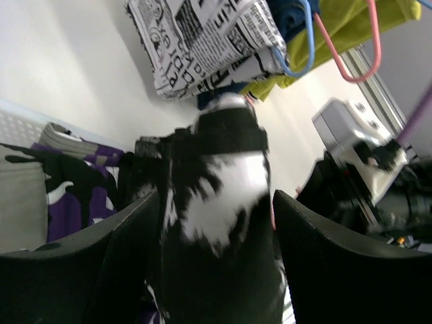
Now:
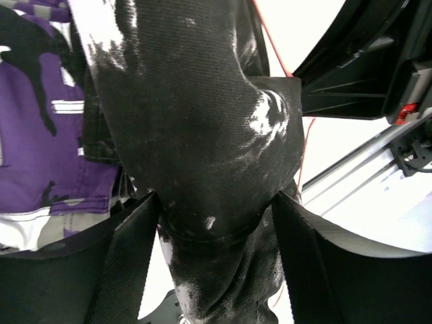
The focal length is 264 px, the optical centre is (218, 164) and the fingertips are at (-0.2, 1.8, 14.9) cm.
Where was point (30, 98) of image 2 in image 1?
[77, 216]
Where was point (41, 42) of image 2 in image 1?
[96, 180]
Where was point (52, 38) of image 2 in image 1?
[105, 178]
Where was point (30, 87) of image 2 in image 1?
[79, 209]
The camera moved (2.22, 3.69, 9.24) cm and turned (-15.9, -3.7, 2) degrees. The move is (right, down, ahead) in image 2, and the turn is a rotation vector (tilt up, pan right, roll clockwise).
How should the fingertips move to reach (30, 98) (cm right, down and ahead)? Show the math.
Match in image 1: (77, 216)
Lens distortion: small
Without the rotation = (77, 216) rotated by (15.9, 3.7, -2) degrees = (101, 146)
Shift in x = 101 - 30 = 71 px
Pixels from centre = 101 - 218 = -117 px
Depth = (focal length * move right - pixels from centre * move ahead) / shift = (264 * 2.22 - (-117) * 9.24) / 71 = (586.08 - (-1081.08)) / 71 = 1667.16 / 71 = 23.5 cm
Right of the camera: about -17.0 cm
Down from the camera: about -5.9 cm
From the fingertips = (right, down, depth) - fingertips = (-17.0, -5.9, 23.5) - (-0.2, 1.8, 14.9) = (-16.8, -7.7, 8.6) cm
Is that point where the fingertips would close? no
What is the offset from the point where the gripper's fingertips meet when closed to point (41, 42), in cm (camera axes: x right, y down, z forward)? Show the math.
Match in image 1: (96, 180)
Lens distortion: small
Without the rotation = (96, 180) rotated by (15.9, 3.7, -2) degrees = (113, 110)
Shift in x = 113 - 41 = 72 px
Pixels from centre = 113 - 218 = -105 px
Depth = (focal length * move right - pixels from centre * move ahead) / shift = (264 * 2.22 - (-105) * 9.24) / 72 = (586.08 - (-970.2)) / 72 = 1556.28 / 72 = 21.6 cm
Right of the camera: about -14.6 cm
Down from the camera: about -10.1 cm
From the fingertips = (right, down, depth) - fingertips = (-14.6, -10.1, 21.6) - (-0.2, 1.8, 14.9) = (-14.4, -11.9, 6.7) cm
Is that point where the fingertips would close? no
